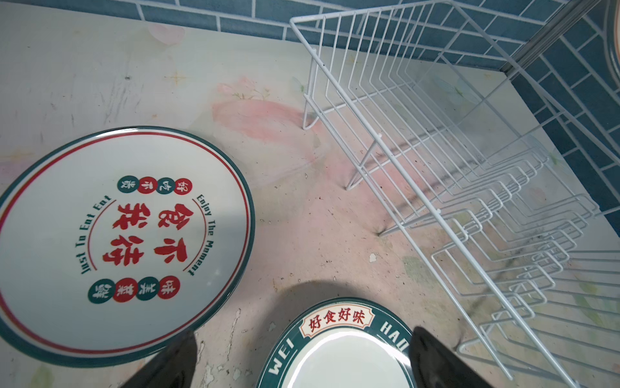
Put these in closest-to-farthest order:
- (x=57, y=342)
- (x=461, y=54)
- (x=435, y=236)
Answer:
(x=57, y=342), (x=435, y=236), (x=461, y=54)

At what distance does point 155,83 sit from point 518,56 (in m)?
0.859

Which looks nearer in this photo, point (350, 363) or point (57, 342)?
point (57, 342)

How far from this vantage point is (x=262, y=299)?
0.235m

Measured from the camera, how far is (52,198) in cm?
19.3

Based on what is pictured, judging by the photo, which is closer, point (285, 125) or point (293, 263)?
point (293, 263)

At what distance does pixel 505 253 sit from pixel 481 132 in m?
0.247

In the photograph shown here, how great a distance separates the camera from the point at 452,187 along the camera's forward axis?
364 mm

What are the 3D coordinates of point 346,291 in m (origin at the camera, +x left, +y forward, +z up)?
(-0.054, 0.259, -0.089)

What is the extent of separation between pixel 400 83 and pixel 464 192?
0.242m

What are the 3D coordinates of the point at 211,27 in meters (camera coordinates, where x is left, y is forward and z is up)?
(0.169, 0.407, 0.323)

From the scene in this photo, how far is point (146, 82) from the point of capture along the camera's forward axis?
0.309 metres

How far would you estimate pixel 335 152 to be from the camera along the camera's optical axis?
0.337 m

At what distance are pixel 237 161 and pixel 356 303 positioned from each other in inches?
8.58

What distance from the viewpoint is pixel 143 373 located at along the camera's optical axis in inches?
2.49

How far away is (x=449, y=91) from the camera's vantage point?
481 mm

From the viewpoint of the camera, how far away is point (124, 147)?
0.221 m

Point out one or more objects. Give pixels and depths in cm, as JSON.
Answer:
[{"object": "green-rimmed plate", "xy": [335, 352], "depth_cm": 22.6}, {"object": "red-character plate", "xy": [123, 235], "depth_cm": 20.0}, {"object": "rack", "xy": [470, 168], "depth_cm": 39.0}]
